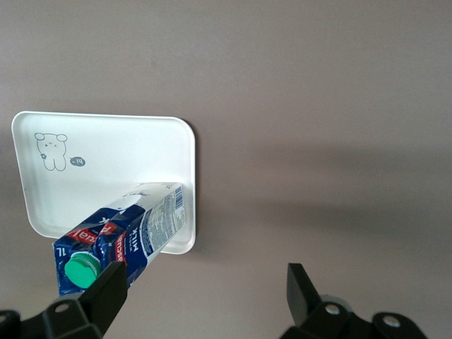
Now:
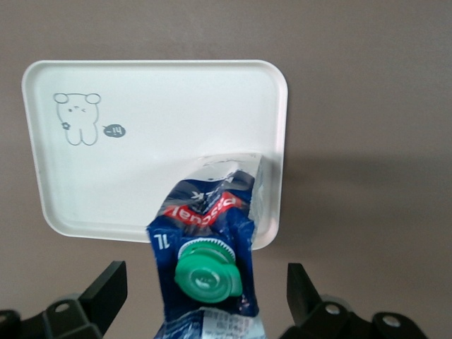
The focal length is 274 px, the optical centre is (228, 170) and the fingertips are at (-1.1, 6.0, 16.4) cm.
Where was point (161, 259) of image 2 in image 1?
[59, 262]
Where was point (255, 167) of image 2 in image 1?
[154, 199]
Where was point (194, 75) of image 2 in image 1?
[131, 125]
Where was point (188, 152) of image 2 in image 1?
[130, 179]
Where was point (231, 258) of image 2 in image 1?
[97, 263]
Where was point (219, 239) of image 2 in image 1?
[90, 253]
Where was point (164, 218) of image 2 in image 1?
[65, 238]
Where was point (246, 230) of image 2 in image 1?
[103, 248]
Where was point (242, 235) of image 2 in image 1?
[103, 252]
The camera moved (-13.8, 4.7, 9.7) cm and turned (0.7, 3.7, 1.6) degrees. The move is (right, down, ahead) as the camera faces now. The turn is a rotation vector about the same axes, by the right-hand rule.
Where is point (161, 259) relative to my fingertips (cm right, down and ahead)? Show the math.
Match in image 1: (59, 262)
Lens distortion: small
Without the rotation = (59, 262) rotated by (-0.7, -3.7, -1.6) degrees = (36, 275)
Disparity in x = 36 - 161 = -125 px
Pixels from centre = 36 - 228 = -192 px
Depth = (focal length * move right - pixels from centre * move ahead) / disparity = (274 * (-13.8) - (-192) * 9.7) / (-125) = (-3781.2 - (-1862.4)) / (-125) = -1918.8 / (-125) = 15.4 cm
Right of the camera = (x - centre x) * depth / focal length = (161 - 228) * 15.4 / 274 = -3.8 cm
Down from the camera = (y - centre y) * depth / focal length = (259 - 170) * 15.4 / 274 = 5.0 cm
From the fingertips = (right, down, depth) - fingertips = (-3.8, 5.0, 15.4) - (-1.1, 6.0, 16.4) = (-2.7, -1.0, -1.0) cm
Between the fingers? maybe
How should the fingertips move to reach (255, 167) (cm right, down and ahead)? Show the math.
Match in image 1: (154, 199)
Lens distortion: small
Without the rotation = (154, 199) rotated by (-0.7, -3.7, -1.6) degrees = (135, 205)
Disparity in x = 135 - 255 = -120 px
Pixels from centre = 135 - 228 = -93 px
Depth = (focal length * move right - pixels from centre * move ahead) / disparity = (274 * (-13.8) - (-93) * 9.7) / (-120) = (-3781.2 - (-902.1)) / (-120) = -2879.1 / (-120) = 24.0 cm
Right of the camera = (x - centre x) * depth / focal length = (255 - 228) * 24.0 / 274 = 2.4 cm
Down from the camera = (y - centre y) * depth / focal length = (167 - 170) * 24.0 / 274 = -0.3 cm
From the fingertips = (right, down, depth) - fingertips = (2.4, -0.3, 24.0) - (-1.1, 6.0, 16.4) = (3.5, -6.3, 7.6) cm
Between the fingers? no
